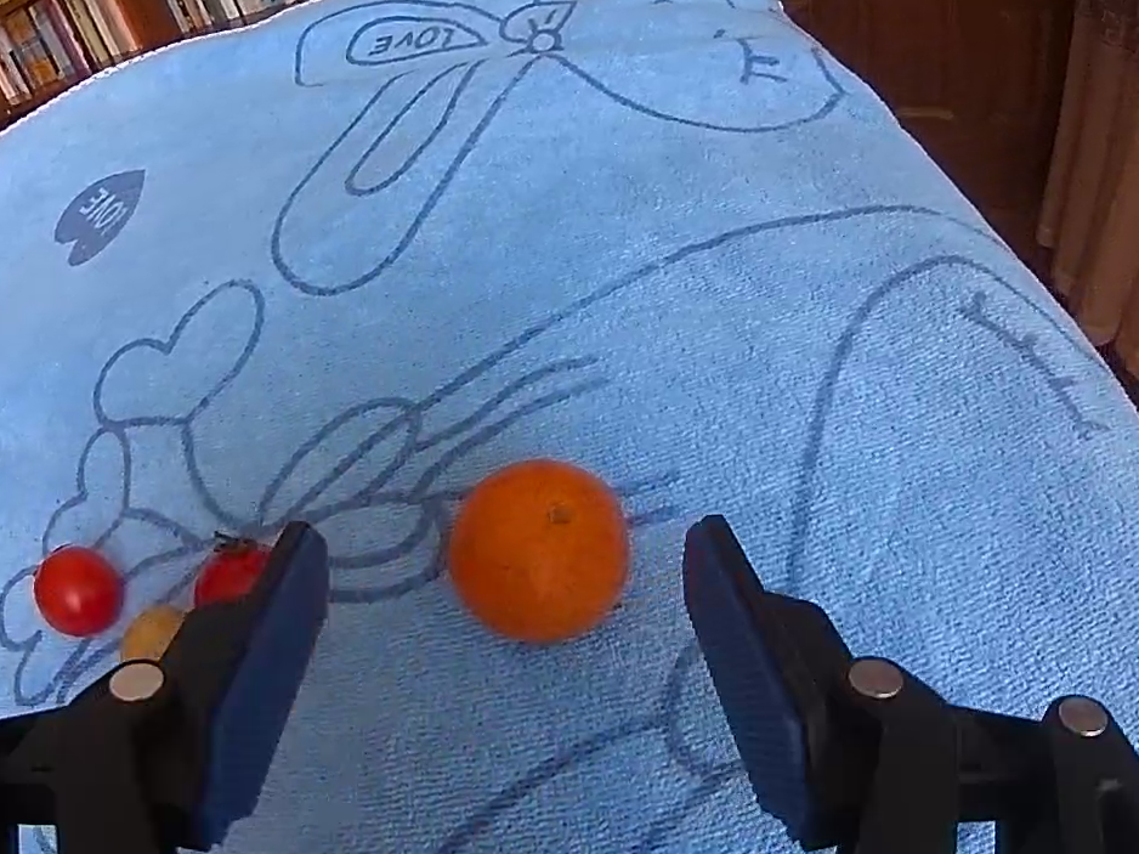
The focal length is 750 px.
The vertical direction in the picture that takes the towel at [475, 210] to the round orange at [536, 556] is down.
Against the round orange at [536, 556], in depth from the camera, the towel at [475, 210] is farther.
